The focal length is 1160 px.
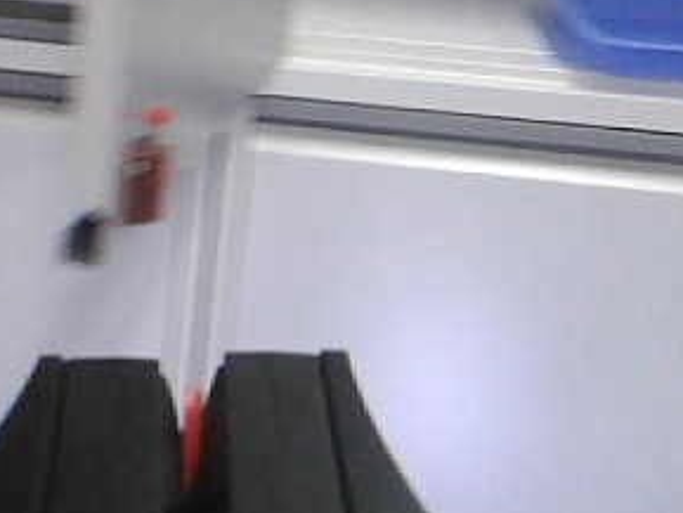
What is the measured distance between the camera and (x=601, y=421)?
100.0 cm

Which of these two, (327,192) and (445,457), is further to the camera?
(445,457)

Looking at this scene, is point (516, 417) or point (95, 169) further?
point (516, 417)

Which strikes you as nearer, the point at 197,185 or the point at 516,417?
the point at 197,185

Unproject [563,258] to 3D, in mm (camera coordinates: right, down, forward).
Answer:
(172, 0, 952)

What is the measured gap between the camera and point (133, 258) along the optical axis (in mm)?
949

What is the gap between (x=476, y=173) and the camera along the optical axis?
3.061 feet

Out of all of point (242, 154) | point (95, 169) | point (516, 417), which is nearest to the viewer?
point (95, 169)

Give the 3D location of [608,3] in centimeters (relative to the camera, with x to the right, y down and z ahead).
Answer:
(24.9, -23.9, 112.3)

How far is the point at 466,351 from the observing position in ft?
3.210

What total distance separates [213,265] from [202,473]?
85.7cm

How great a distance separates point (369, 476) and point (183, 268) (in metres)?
0.865

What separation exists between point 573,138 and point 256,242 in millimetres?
261

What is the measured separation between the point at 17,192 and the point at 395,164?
306 mm

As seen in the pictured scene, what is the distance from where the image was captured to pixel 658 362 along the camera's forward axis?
981 mm

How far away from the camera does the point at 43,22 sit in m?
0.784

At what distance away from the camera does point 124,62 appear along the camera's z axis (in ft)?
1.588

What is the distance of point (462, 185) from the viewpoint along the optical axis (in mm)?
935

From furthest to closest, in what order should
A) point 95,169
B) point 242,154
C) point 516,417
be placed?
point 516,417 → point 242,154 → point 95,169

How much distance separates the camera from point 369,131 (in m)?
0.928

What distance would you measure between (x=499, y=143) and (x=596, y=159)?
75 mm

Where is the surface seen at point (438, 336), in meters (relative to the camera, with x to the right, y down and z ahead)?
(0.077, 0.064, 0.974)
